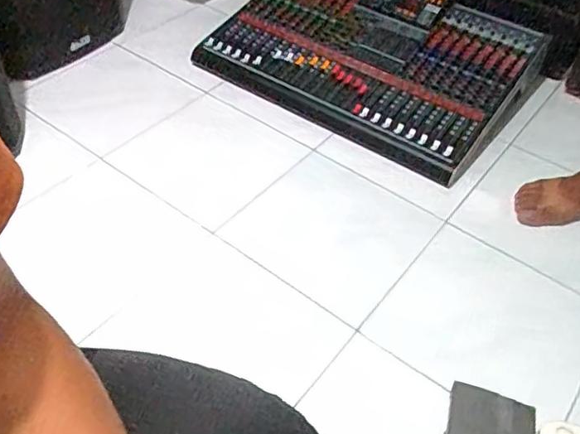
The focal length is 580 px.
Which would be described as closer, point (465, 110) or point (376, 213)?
point (376, 213)

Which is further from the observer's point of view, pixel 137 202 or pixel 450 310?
pixel 137 202

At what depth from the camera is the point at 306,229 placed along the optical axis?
105.5 cm

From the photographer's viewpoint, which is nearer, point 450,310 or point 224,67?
point 450,310

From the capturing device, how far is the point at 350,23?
4.824ft

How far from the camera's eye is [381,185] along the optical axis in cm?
115.6

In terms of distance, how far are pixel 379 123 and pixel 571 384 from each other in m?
0.61

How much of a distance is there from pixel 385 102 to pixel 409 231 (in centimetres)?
34.0

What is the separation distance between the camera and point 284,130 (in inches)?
49.22

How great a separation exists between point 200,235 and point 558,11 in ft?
4.03

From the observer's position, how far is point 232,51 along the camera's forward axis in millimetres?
1350

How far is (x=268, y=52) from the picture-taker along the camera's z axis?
4.431 feet

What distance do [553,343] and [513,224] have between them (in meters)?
0.26

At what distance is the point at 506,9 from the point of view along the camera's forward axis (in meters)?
1.75

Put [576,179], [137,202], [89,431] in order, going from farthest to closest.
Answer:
[576,179] > [137,202] > [89,431]

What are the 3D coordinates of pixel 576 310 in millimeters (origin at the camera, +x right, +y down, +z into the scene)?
(487, 158, 999)

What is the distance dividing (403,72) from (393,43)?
0.244 feet

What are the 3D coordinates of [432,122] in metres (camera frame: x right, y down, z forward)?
(0.301, -0.202, 1.230)

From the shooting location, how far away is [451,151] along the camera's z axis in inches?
46.15

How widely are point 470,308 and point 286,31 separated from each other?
31.41 inches

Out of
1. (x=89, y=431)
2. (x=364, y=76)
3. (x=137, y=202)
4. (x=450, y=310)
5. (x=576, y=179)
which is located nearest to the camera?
(x=89, y=431)

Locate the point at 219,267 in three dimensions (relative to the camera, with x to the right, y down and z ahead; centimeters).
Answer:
(-12.0, 8.7, 98.6)

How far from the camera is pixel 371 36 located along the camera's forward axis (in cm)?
141.2
